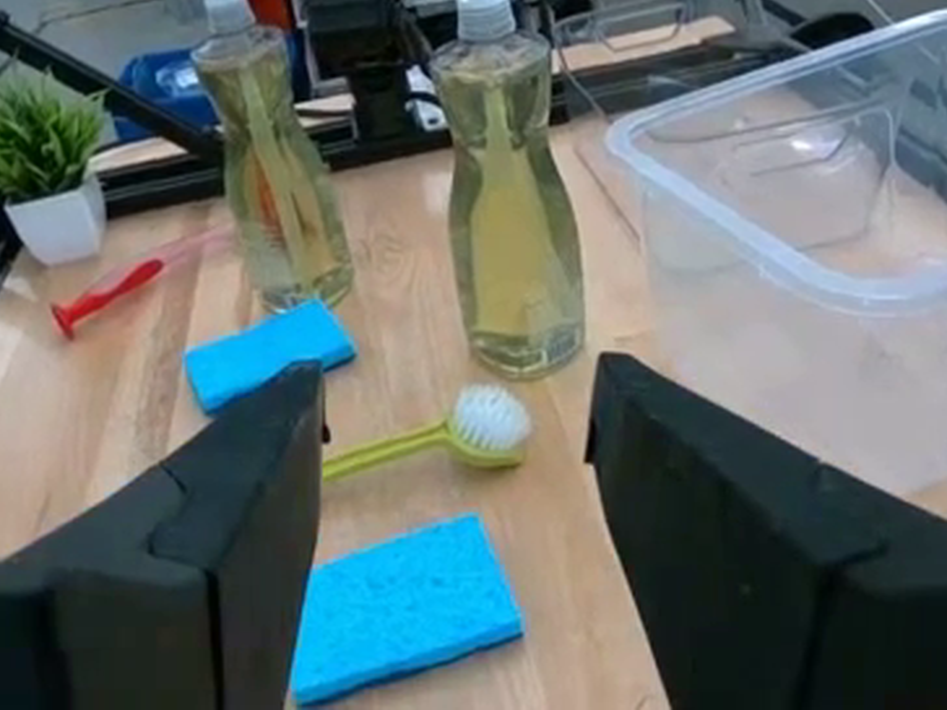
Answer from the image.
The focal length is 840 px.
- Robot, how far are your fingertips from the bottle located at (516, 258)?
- 36.7 cm
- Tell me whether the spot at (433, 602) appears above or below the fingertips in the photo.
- below
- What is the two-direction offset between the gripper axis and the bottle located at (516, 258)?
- right 7.1 cm, down 11.5 cm
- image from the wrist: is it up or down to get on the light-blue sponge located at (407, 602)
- down
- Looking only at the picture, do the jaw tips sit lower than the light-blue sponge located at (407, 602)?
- no
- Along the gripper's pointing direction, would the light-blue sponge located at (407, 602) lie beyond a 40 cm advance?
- no
